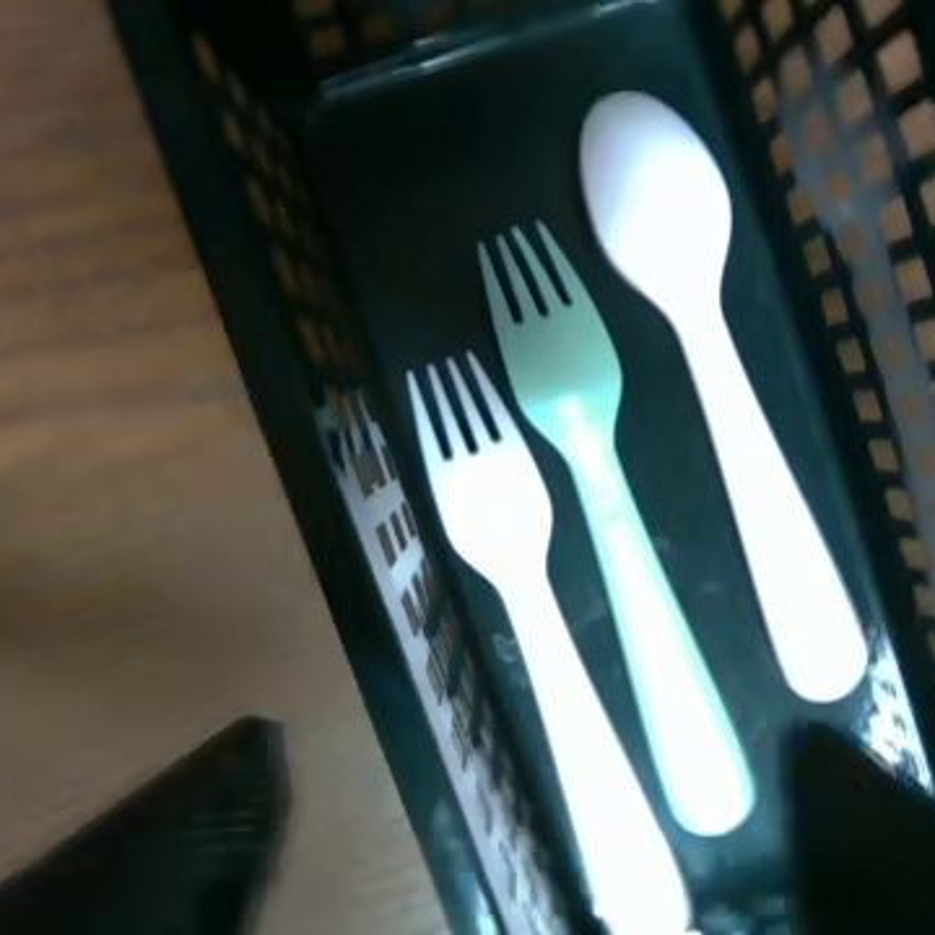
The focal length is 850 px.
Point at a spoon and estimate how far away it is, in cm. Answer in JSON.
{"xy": [712, 390], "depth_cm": 20.9}
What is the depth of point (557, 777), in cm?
21.1
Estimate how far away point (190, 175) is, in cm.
11.9
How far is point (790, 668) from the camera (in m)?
0.214
